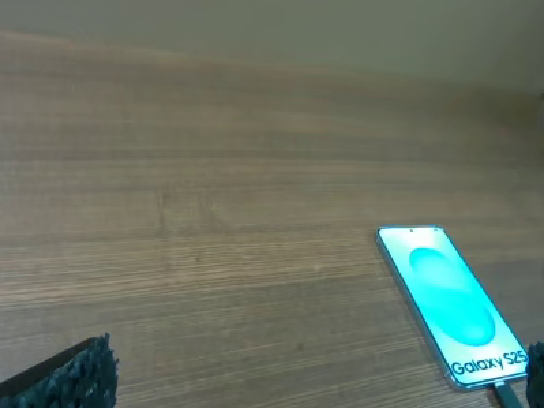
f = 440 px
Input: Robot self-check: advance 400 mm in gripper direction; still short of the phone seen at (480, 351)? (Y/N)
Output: N
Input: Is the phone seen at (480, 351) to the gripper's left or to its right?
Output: right
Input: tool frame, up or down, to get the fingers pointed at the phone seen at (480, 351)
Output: down
